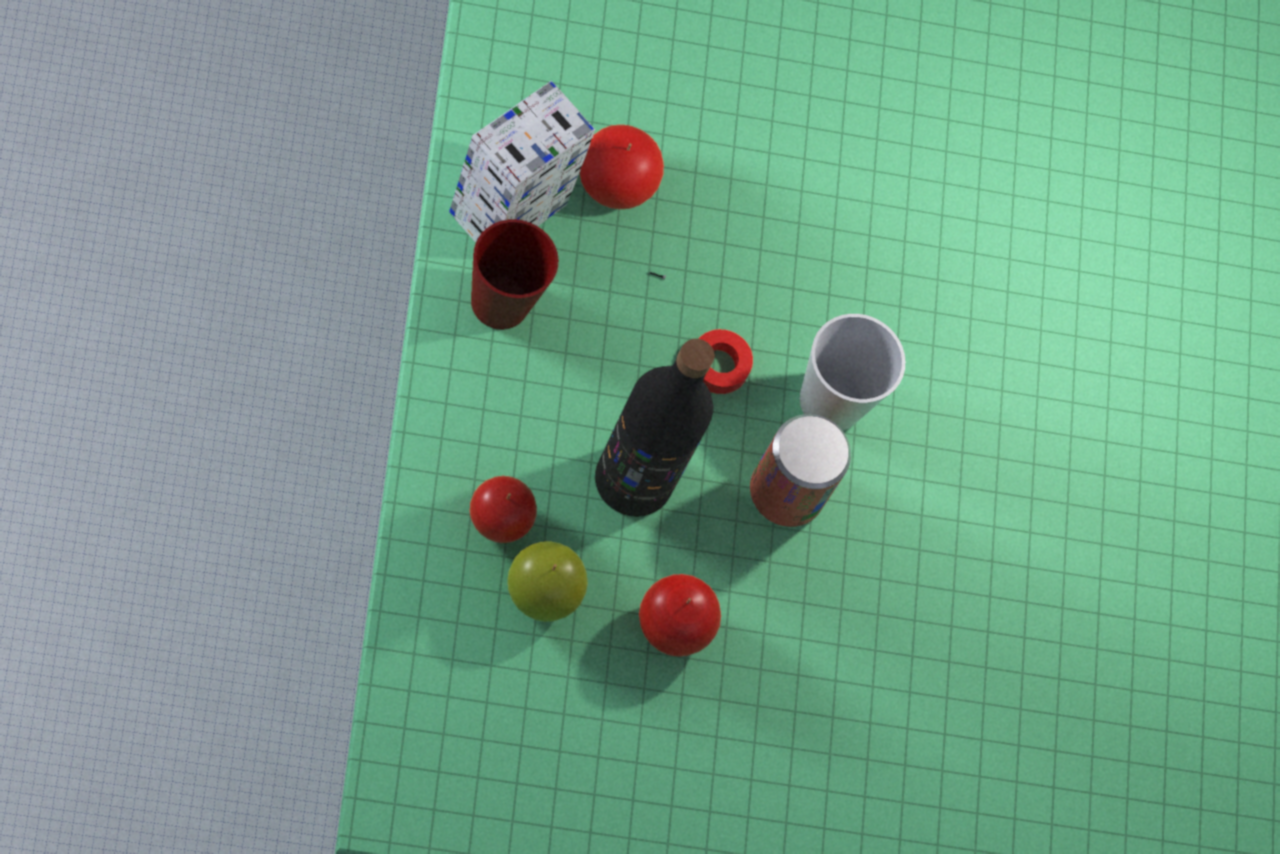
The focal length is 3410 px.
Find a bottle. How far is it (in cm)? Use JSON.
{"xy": [657, 433], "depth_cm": 303.4}
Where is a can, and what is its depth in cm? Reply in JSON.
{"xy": [800, 470], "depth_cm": 313.8}
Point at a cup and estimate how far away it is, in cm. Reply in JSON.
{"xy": [511, 272], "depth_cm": 326.4}
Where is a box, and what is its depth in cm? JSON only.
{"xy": [522, 163], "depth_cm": 314.1}
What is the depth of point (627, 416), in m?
3.062
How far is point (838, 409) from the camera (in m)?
3.210
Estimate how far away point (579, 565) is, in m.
3.119
